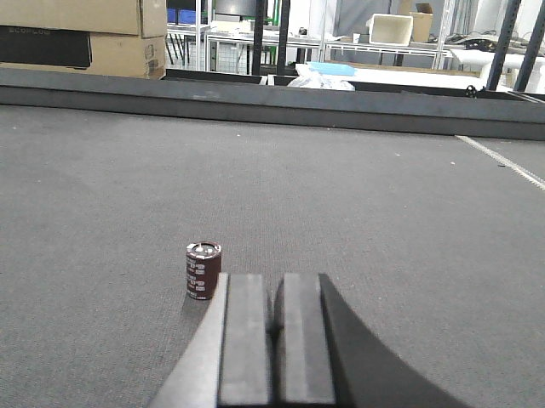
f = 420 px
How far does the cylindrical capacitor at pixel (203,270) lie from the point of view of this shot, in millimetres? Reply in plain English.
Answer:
The cylindrical capacitor at pixel (203,270) lies at roughly 365 mm from the camera.
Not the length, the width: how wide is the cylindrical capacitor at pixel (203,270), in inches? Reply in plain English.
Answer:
The breadth of the cylindrical capacitor at pixel (203,270) is about 1.2 in.
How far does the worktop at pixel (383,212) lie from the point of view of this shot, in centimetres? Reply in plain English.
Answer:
Along the camera's viewing axis, the worktop at pixel (383,212) is 56.6 cm out.
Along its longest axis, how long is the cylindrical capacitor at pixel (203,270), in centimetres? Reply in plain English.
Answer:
Taking its longest dimension, the cylindrical capacitor at pixel (203,270) measures about 5.2 cm.
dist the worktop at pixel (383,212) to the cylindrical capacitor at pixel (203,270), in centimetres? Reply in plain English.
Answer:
From the worktop at pixel (383,212) to the cylindrical capacitor at pixel (203,270) it is 29.4 cm.
